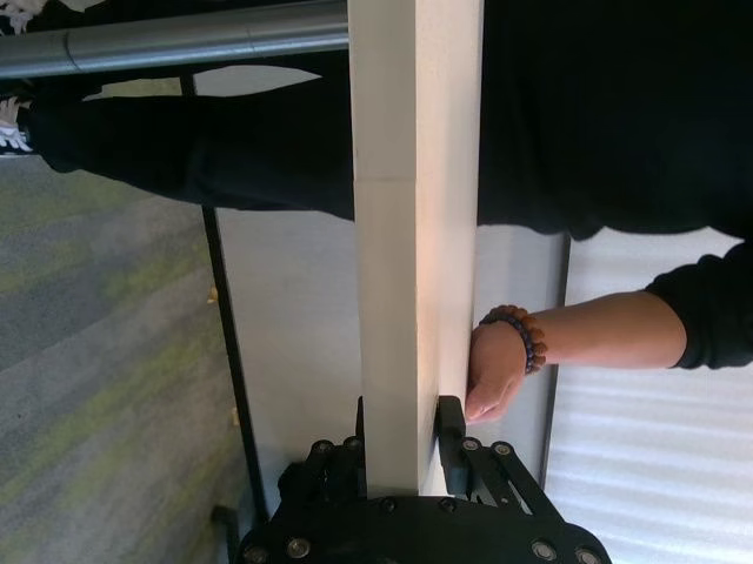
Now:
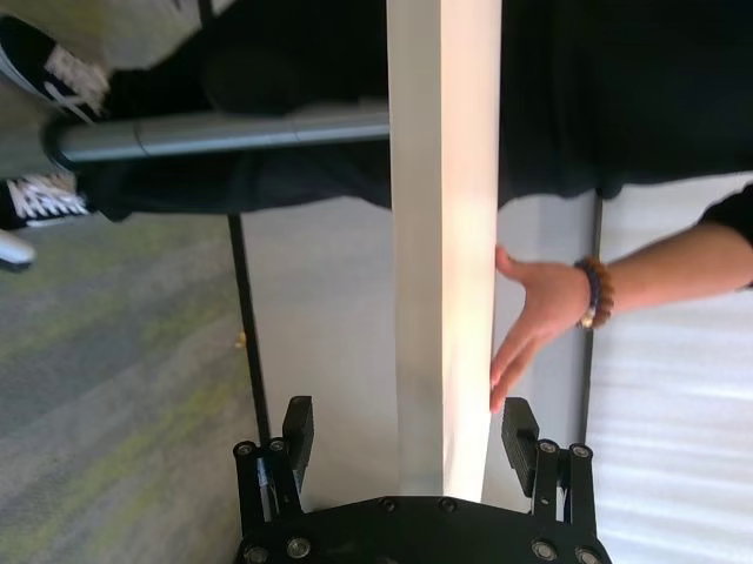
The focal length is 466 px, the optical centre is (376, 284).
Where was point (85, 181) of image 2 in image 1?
[27, 117]
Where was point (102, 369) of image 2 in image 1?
[65, 324]
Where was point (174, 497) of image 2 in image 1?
[148, 452]
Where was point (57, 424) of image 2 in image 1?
[18, 380]
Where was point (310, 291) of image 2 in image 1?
[282, 246]
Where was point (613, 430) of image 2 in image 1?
[582, 380]
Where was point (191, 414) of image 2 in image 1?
[162, 370]
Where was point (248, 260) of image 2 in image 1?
[218, 213]
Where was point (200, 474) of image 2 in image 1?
[175, 429]
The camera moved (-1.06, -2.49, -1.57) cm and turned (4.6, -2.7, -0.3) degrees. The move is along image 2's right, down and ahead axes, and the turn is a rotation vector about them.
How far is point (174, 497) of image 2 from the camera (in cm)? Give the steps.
Same point in image 1: (148, 452)
Lens distortion: small
Corrected for the turn = (148, 452) rotated by (-4.6, 2.7, 0.3) degrees = (167, 490)
Shift in x = 167 - 174 = -7 px, too small to triangulate
Depth by eye ≈ 116.2 cm
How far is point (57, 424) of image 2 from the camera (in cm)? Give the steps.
Same point in image 1: (18, 380)
Lens distortion: small
Corrected for the turn = (18, 380) rotated by (-4.6, 2.7, 0.3) degrees = (45, 414)
Shift in x = 45 - 57 = -12 px
Pixels from centre = 45 - 376 = -331 px
Depth = (focal length × move right - pixels from centre × move ahead) / shift = (466 × (-1.06) - (-331) × (-1.57)) / (-12) = (-493.96 - 519.67) / (-12) = -1013.63 / (-12) = 84.5 cm
